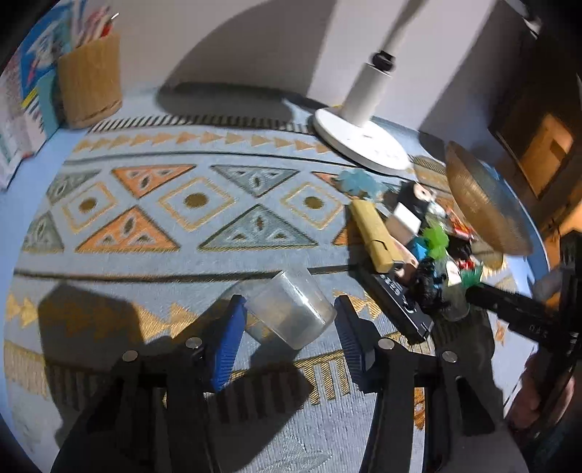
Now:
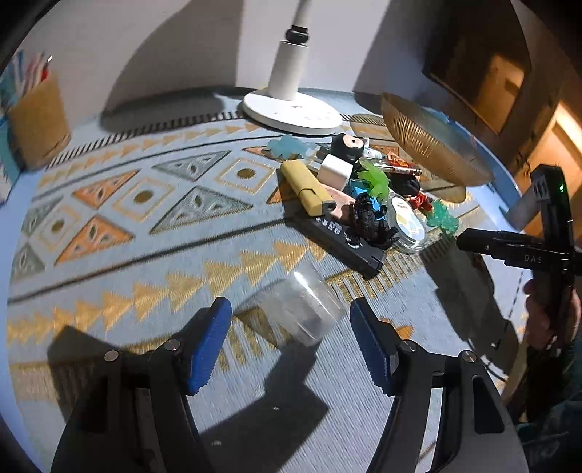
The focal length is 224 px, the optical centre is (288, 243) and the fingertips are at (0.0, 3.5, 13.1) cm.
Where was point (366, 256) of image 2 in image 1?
[417, 322]
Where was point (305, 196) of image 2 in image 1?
[376, 250]
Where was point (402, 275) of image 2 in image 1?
[439, 344]
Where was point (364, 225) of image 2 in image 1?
[424, 292]
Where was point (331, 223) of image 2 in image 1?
[393, 283]
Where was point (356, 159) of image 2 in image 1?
[423, 214]
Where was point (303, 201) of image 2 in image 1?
[374, 254]
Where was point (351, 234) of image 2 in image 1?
[408, 298]
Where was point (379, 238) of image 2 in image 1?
[433, 307]
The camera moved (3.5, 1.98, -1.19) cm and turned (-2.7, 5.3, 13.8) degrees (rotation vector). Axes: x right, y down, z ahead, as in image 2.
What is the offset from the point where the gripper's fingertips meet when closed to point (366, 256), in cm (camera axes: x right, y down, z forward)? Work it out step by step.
Match in image 1: (417, 322)
Lens distortion: too large to triangulate
Estimated depth ~ 16.4 cm
Right of the camera ~ 6.0 cm
Down from the camera ~ 1.0 cm
Offset = (right, down, depth) - fingertips = (6.0, 1.0, 16.4) - (0.0, 3.5, 13.1) = (6.0, -2.5, 3.3) cm
Between the fingers? no
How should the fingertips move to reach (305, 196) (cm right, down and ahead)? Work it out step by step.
Match in image 1: (376, 250)
Lens distortion: too large to triangulate
Estimated depth ~ 17.2 cm
Right of the camera = (x - centre x) * depth / focal length = (305 - 288) * 17.2 / 224 = 1.3 cm
Down from the camera = (y - centre y) * depth / focal length = (196 - 243) * 17.2 / 224 = -3.6 cm
Offset = (right, down, depth) - fingertips = (1.3, -3.6, 17.2) - (0.0, 3.5, 13.1) = (1.3, -7.1, 4.1) cm
Between the fingers? no
